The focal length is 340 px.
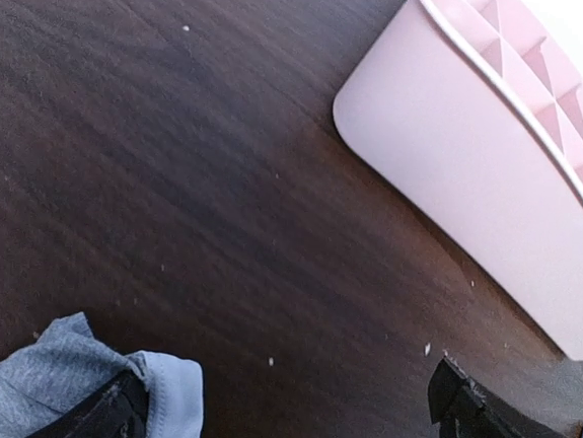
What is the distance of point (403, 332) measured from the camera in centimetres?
14.6

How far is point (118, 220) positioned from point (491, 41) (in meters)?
0.226

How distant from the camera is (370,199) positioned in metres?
0.164

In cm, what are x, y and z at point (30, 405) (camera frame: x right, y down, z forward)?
(-8.2, 6.0, 7.6)

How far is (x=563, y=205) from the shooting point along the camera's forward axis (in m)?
0.113

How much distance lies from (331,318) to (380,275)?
0.033 metres

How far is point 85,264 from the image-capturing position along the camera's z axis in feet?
0.335

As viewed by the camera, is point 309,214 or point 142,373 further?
point 309,214

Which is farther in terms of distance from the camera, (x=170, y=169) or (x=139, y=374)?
(x=170, y=169)

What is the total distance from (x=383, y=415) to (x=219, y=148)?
0.134 meters

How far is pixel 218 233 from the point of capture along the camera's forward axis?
0.127 meters

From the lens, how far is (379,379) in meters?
0.134

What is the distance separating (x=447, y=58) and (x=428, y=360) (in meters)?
0.132

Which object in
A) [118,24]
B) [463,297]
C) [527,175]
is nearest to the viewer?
[527,175]

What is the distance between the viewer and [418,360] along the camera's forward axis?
145mm

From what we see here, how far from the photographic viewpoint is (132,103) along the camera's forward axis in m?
0.128

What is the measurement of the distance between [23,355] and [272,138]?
0.131 metres

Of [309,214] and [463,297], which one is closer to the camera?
[309,214]

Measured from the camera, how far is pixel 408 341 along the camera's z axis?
0.146 m

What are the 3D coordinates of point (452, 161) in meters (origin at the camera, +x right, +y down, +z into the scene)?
(0.068, -0.024, 0.133)

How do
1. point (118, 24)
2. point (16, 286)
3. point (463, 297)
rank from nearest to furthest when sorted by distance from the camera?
point (16, 286), point (118, 24), point (463, 297)

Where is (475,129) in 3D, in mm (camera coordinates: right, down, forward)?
(69, -33, 114)

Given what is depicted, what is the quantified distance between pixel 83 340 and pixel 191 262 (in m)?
0.047
